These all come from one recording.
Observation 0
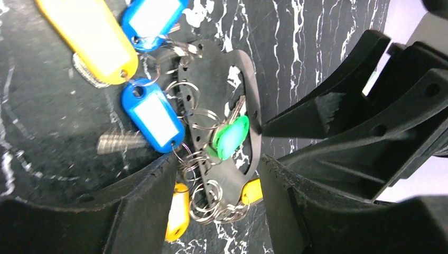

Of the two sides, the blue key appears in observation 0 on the left.
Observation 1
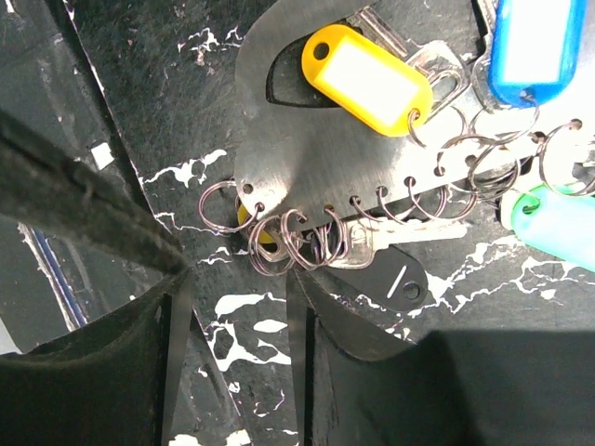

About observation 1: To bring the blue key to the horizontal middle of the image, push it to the left.
